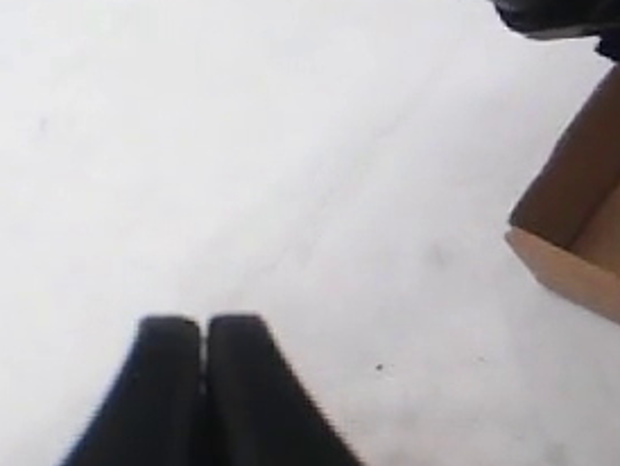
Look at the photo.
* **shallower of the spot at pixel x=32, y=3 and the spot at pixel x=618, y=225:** The spot at pixel x=618, y=225.
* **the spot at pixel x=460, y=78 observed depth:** 53.3 cm.
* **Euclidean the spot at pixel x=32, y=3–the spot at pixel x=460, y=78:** 33.7 cm.
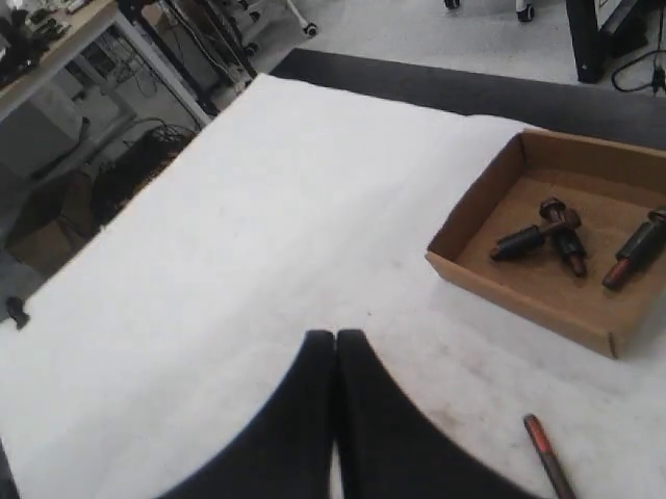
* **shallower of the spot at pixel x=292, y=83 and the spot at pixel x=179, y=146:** The spot at pixel x=292, y=83.
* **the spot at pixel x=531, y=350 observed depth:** 37.9 cm.
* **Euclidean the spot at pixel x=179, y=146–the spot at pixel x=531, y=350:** 191.5 cm.
